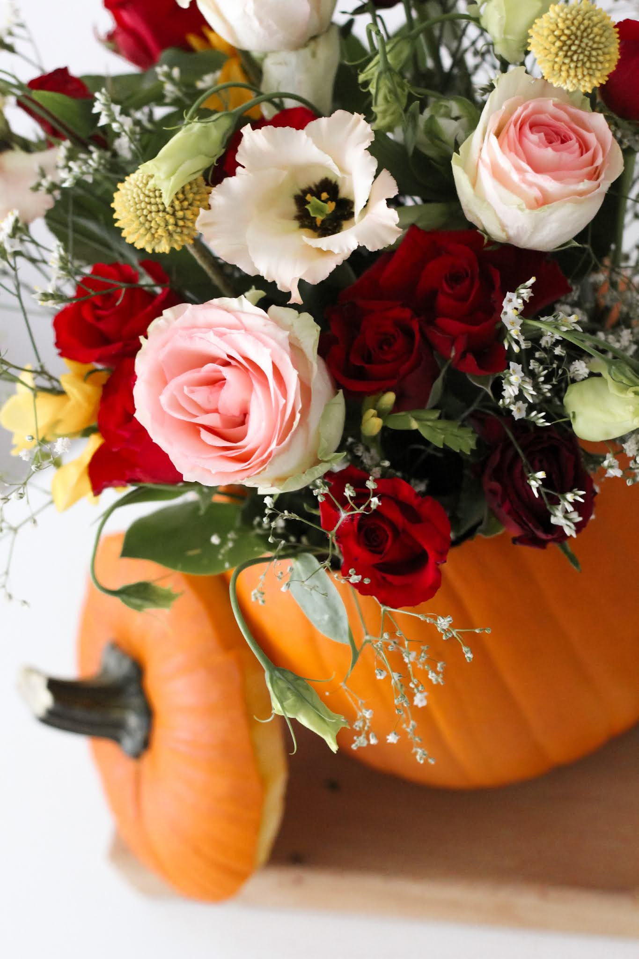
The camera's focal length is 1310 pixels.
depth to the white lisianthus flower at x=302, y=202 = 17.9 inches.
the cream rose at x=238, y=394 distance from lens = 16.8 inches.
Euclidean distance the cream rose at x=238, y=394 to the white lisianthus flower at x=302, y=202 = 3.0 inches.
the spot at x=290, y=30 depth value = 17.5 inches.
